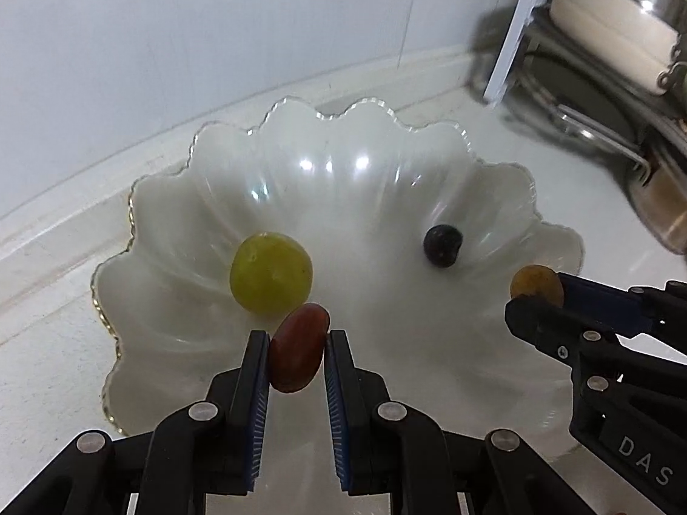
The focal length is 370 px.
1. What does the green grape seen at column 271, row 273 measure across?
4.7 cm
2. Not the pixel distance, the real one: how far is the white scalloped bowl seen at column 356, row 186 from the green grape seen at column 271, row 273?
10.8 cm
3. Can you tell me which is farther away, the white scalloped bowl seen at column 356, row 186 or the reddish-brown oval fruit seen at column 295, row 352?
the white scalloped bowl
